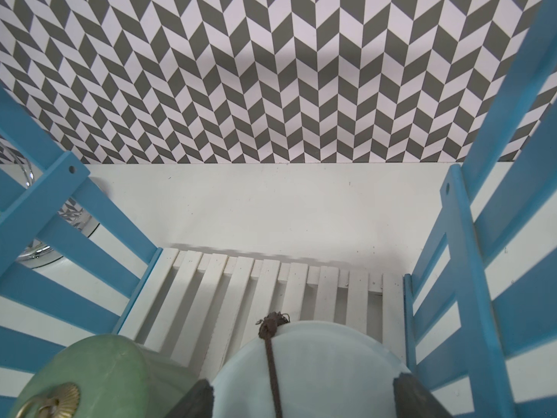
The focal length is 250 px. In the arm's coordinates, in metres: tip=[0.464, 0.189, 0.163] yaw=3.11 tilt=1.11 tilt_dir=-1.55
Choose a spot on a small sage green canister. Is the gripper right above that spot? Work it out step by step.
Small sage green canister: pixel (88, 407)
Spot straight below the gripper: (302, 394)
Gap right in the image ≈ -0.118 m
Gap up in the image ≈ -0.002 m
Image right, in the arm's axes = (cos(yaw), sin(yaw)) = (cos(3.11), sin(3.11)) = (-1.000, 0.032)
Image up, in the arm's axes = (-sin(yaw), cos(yaw)) = (-0.032, -1.000)
Move = gap right × image right + gap up × image up = -0.118 × (-1.000, 0.032) + (-0.002) × (-0.032, -1.000) = (0.118, -0.002) m
Target = tip + move = (0.464, 0.189) + (0.118, -0.002) = (0.582, 0.187) m
Distance to move = √(0.118² + (-0.002)²) = 0.118 m
Lined up (within 0.02 m)? 0.118 ≥ 0.02, so no
